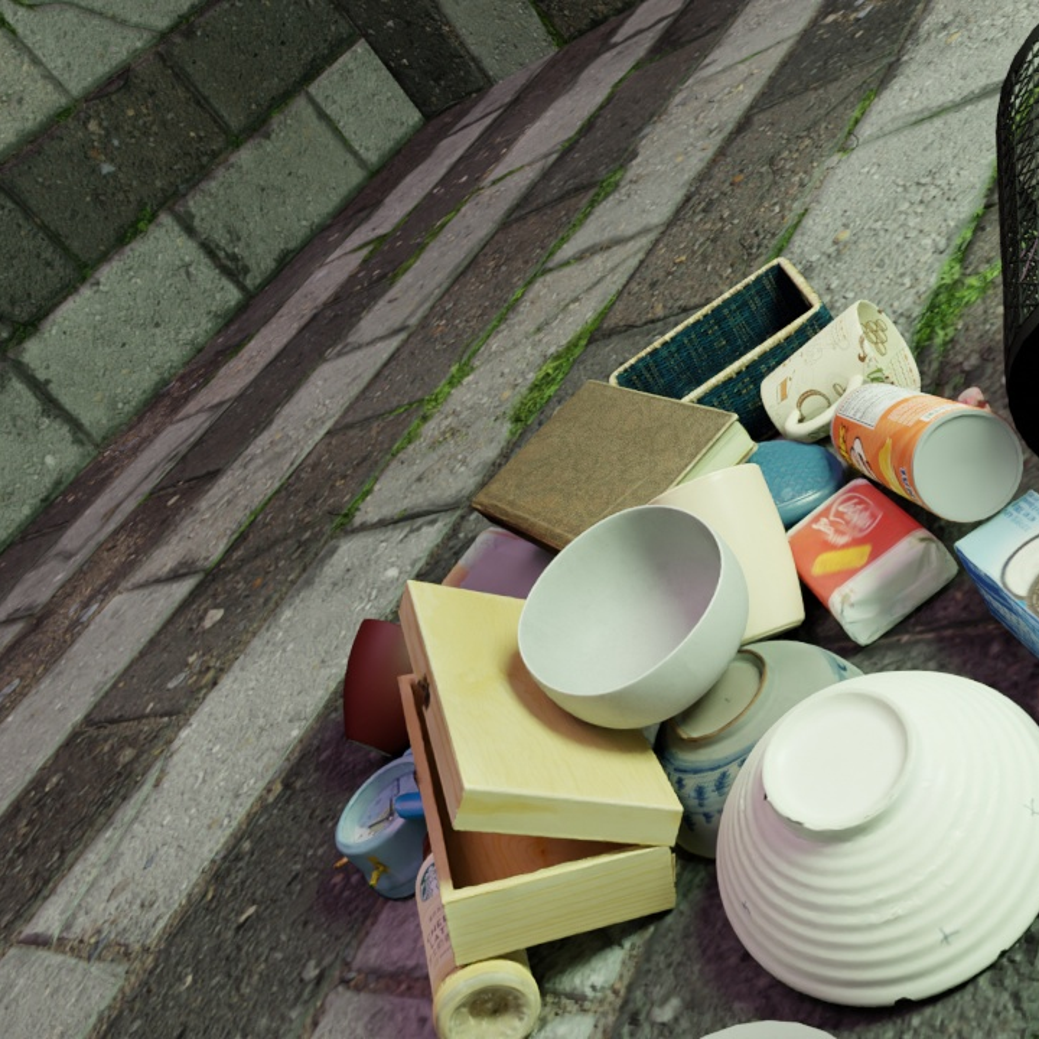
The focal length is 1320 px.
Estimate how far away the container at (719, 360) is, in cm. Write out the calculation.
Opposite edges: (611, 383), (787, 259)
Physical size across the line of sight ≈ 17.8 cm
Size in pixels = √((787 − 611)² + (383 − 259)²) = 215 px
Depth = focal length × physical size / size in pixels = 1320 × 17.8 / 215 = 109.3 cm
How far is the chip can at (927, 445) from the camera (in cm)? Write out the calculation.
Opposite edges: (831, 429), (1021, 480)
Physical size across the line of sight ≈ 12.0 cm
Size in pixels = √((1021 − 831)² + (480 − 429)²) = 197 px
Depth = focal length × physical size / size in pixels = 1320 × 12.0 / 197 = 80.4 cm
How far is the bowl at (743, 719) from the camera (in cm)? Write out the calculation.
Opposite edges: (834, 652), (678, 845)
Physical size across the line of sight ≈ 14.1 cm
Size in pixels = √((834 − 678)² + (845 − 652)²) = 248 px
Depth = focal length × physical size / size in pixels = 1320 × 14.1 / 248 = 75.0 cm
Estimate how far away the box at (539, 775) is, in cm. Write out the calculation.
Opposite edges: (462, 589), (462, 964)
Physical size across the line of sight ≈ 22.3 cm
Size in pixels = 964 − 589 = 375 px
Depth = focal length × physical size / size in pixels = 1320 × 22.3 / 375 = 78.5 cm
